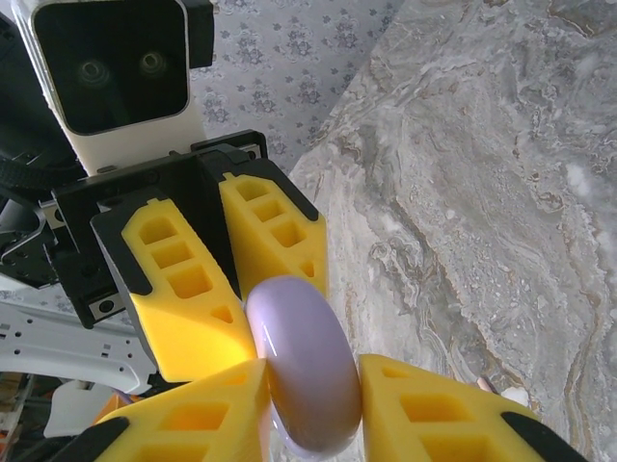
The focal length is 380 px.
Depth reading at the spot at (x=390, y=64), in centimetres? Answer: 57.2cm
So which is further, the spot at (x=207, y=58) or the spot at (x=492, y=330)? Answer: the spot at (x=492, y=330)
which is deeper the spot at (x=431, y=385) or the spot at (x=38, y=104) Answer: the spot at (x=38, y=104)
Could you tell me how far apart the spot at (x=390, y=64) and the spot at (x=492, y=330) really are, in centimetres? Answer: 42.6cm
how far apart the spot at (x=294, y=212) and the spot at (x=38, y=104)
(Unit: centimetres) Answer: 14.4cm
